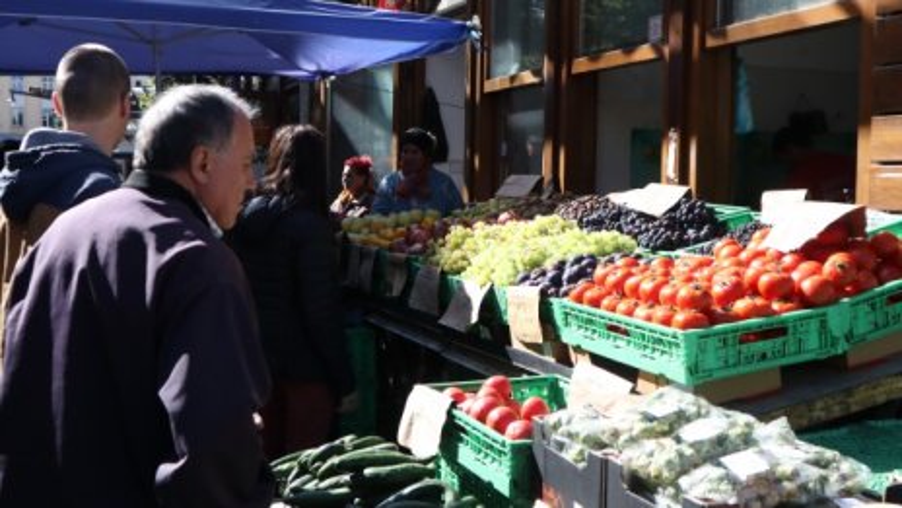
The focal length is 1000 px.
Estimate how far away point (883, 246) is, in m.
3.475
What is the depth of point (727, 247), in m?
3.926
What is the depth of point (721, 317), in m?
3.066
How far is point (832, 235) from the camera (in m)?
3.520
